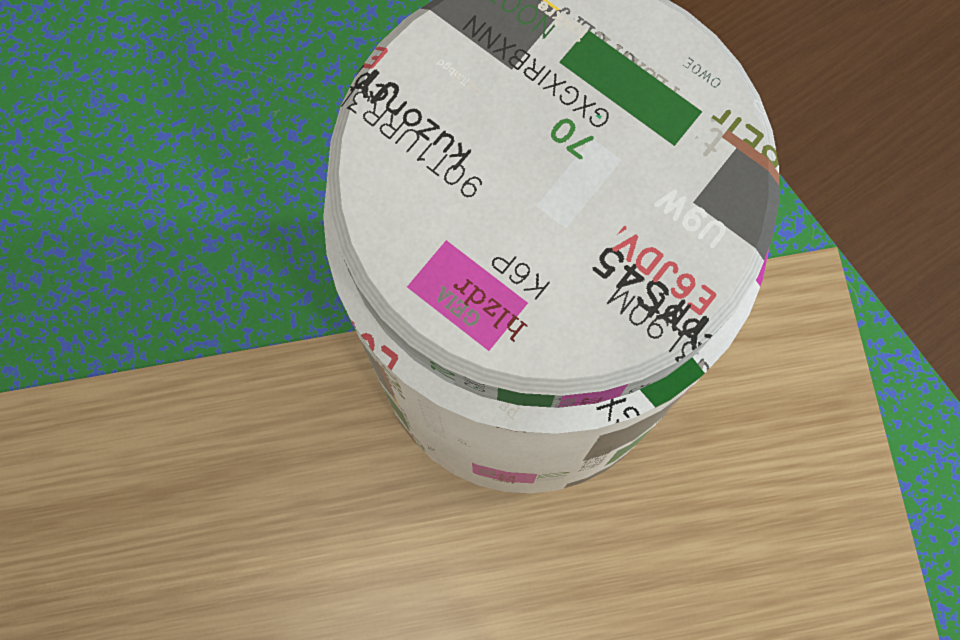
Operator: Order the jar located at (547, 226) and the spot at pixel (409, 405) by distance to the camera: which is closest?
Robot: jar located at (547, 226)
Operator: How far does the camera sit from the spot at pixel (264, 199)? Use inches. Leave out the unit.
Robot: 12.3
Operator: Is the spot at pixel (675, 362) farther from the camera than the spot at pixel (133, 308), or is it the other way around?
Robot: spot at pixel (133, 308)
